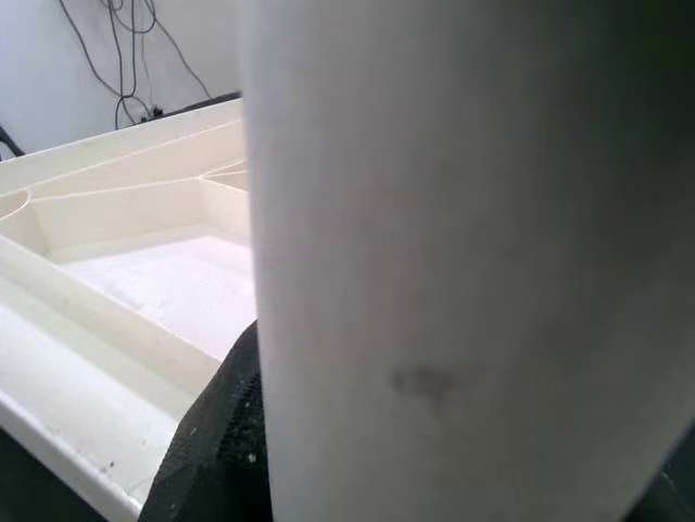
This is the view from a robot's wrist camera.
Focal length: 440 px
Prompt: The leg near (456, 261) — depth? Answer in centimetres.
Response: 5 cm.

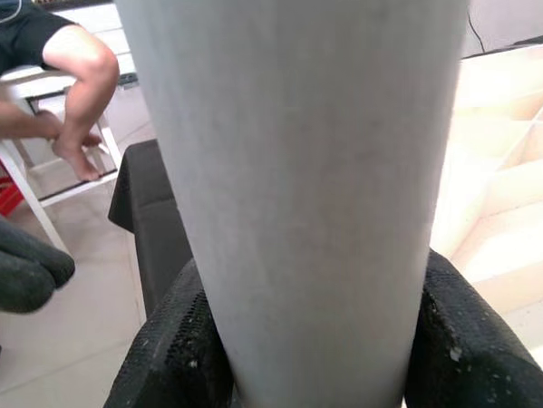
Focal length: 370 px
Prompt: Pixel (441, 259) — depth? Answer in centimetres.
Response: 7 cm.

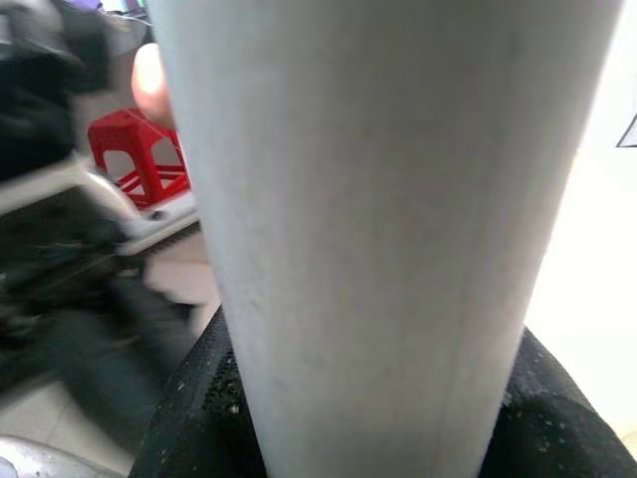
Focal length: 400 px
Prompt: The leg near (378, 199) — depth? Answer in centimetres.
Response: 4 cm.

